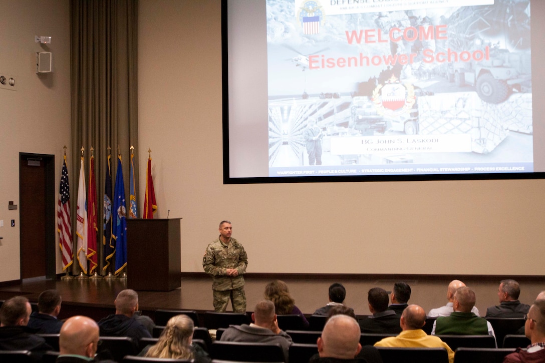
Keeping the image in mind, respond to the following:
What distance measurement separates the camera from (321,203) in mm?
8930

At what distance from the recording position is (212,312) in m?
4.44

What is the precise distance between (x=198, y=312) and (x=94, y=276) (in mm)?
3727

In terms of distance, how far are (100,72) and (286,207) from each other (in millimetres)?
4045

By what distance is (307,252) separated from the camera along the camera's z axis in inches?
354

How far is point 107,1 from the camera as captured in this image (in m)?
9.87

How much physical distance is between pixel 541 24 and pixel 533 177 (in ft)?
7.23

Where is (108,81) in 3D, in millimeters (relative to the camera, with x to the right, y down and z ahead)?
(-2841, -1731, 9789)

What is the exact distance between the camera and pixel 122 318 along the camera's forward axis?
373 centimetres

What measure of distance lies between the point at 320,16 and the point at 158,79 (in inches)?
118

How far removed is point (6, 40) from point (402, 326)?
7.97m

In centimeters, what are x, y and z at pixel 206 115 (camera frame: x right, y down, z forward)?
(-111, -111, 946)

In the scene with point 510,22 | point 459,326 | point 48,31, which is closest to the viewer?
point 459,326

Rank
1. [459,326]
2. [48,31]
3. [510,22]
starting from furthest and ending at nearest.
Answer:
[48,31] > [510,22] > [459,326]

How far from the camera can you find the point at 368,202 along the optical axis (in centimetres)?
874

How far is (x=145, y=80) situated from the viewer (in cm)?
981

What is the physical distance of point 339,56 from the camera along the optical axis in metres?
8.68

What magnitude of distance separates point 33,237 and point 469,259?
6941mm

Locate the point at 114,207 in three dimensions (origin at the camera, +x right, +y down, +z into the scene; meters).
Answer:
(-2.64, 0.44, 9.45)

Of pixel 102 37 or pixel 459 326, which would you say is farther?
pixel 102 37

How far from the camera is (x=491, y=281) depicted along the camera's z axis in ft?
27.0
